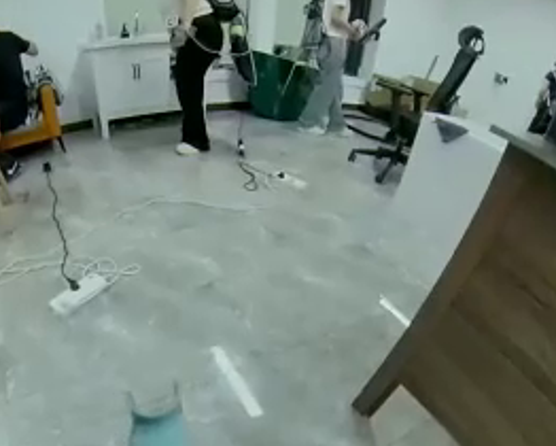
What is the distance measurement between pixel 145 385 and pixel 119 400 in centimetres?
8.6

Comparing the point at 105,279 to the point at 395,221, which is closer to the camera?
the point at 105,279

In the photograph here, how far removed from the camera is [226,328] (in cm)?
100.3

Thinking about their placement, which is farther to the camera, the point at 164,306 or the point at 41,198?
the point at 41,198

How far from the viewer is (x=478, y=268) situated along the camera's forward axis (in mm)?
560

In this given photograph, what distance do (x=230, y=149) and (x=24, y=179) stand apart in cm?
149.8

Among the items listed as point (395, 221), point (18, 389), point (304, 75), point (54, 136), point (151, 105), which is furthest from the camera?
point (304, 75)

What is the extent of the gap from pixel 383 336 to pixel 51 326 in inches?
45.86

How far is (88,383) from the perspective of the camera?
71.3cm

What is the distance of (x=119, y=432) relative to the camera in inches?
24.26

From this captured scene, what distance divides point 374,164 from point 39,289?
2503 mm

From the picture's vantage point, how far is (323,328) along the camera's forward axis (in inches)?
42.85

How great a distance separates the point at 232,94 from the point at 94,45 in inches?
62.13

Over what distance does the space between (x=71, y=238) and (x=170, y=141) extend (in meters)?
1.471

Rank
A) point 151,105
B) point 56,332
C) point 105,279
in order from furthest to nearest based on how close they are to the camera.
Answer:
1. point 151,105
2. point 105,279
3. point 56,332

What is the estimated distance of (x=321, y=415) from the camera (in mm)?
797

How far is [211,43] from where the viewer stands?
201.6 centimetres

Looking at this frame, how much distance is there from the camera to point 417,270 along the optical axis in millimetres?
1529

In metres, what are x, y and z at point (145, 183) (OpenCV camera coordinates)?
(-0.766, -0.266, 1.863)

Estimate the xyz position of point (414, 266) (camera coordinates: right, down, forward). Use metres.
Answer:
(0.649, 0.176, 1.552)

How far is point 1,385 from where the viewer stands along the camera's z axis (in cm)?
62.2

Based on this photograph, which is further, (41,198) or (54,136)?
(54,136)

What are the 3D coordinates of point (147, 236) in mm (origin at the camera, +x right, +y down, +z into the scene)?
(-577, 41, 1386)
